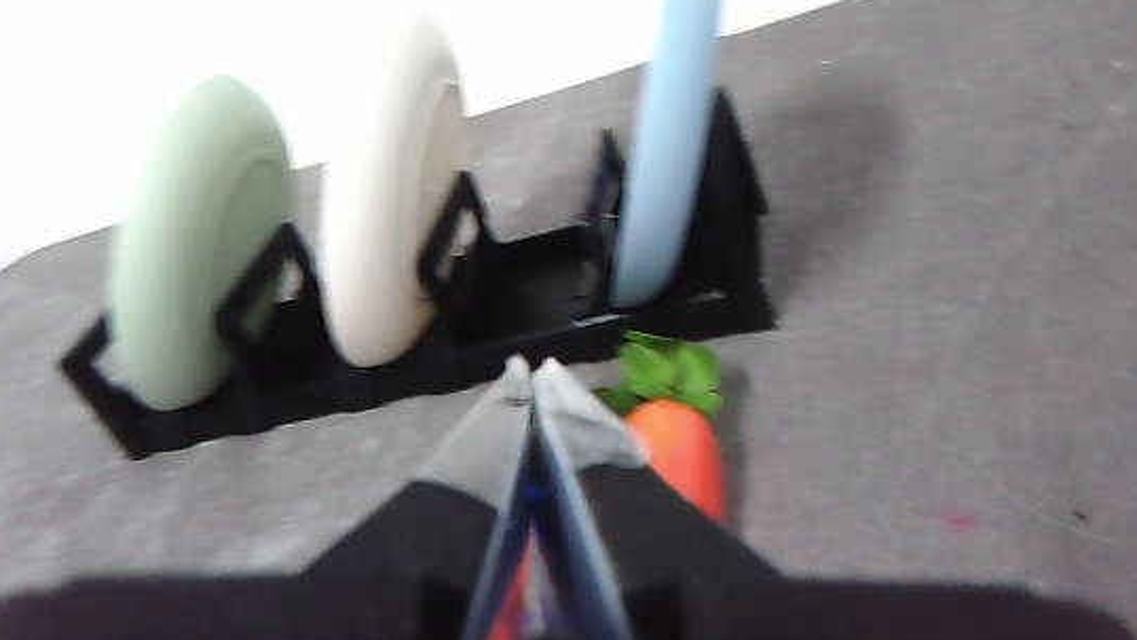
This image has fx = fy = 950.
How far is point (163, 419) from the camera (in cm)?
56.7
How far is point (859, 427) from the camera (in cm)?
38.0
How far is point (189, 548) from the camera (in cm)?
48.5
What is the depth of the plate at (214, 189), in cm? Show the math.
Real span ≈ 17.6 cm
Opposite edges: (135, 397), (254, 94)
Span in the image = √((254 − 135)² + (397 − 94)²) = 326 px
Distance from the camera = focal length × real span / span in the image = 950 × 17.6 / 326 = 51.3 cm
